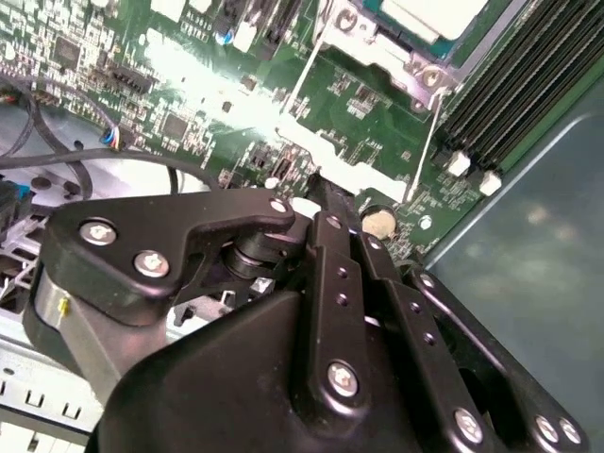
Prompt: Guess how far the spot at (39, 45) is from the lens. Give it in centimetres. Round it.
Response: 18 centimetres

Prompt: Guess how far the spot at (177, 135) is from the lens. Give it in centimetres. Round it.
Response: 20 centimetres

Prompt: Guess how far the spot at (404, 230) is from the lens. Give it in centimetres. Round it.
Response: 22 centimetres

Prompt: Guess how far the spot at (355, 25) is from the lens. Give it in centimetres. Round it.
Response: 16 centimetres

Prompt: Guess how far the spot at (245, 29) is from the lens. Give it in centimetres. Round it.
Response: 15 centimetres

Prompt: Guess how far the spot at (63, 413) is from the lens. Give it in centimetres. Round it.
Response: 20 centimetres

